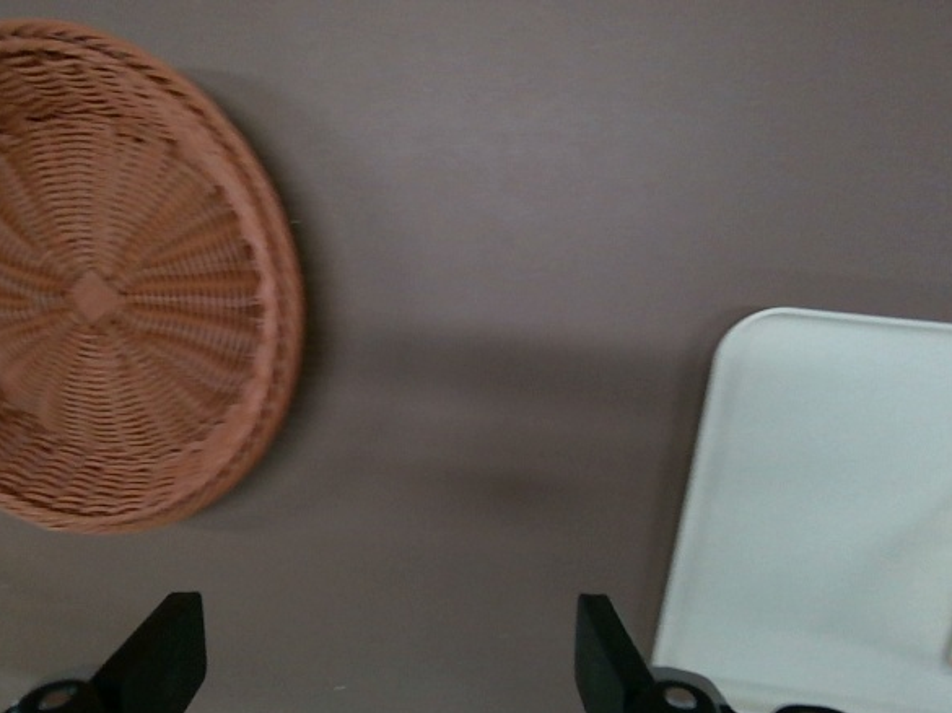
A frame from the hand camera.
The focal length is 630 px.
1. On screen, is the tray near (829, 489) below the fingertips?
No
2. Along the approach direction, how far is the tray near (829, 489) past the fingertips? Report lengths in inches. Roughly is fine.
About 8 inches
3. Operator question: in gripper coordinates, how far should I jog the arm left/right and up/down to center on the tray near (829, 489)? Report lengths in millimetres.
245 millimetres to the right, 36 millimetres down
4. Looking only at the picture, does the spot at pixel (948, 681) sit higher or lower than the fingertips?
Lower
